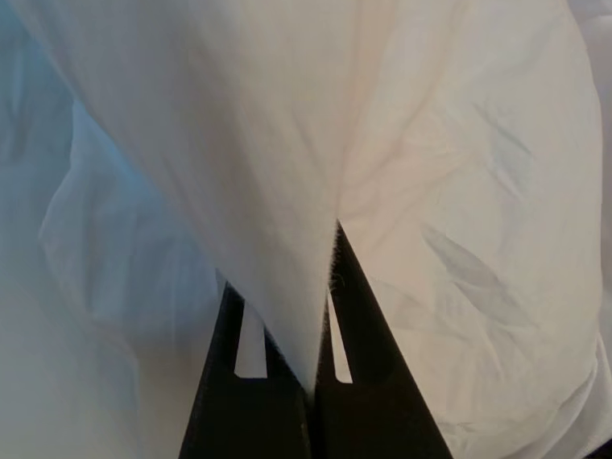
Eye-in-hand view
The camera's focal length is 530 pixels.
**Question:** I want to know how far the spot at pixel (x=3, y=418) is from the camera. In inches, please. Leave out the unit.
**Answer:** 6.7

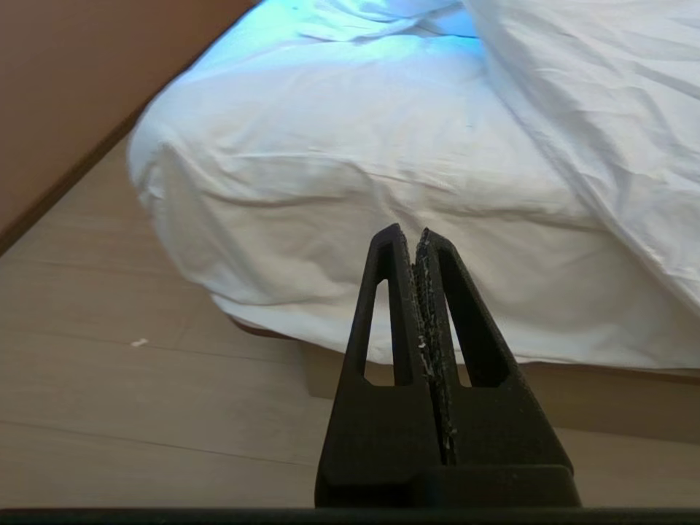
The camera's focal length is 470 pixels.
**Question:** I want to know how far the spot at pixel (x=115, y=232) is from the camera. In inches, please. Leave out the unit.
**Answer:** 49.3

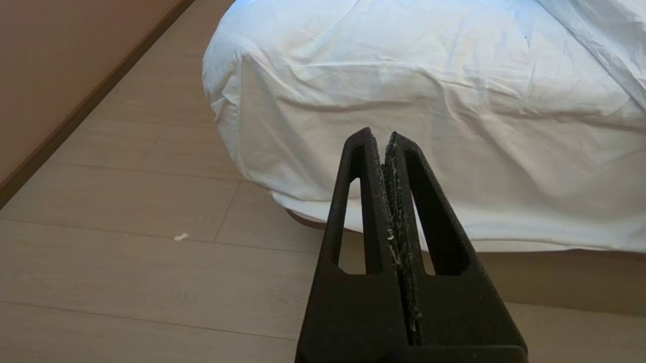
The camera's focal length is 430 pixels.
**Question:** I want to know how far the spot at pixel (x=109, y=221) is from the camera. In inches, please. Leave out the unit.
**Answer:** 41.1

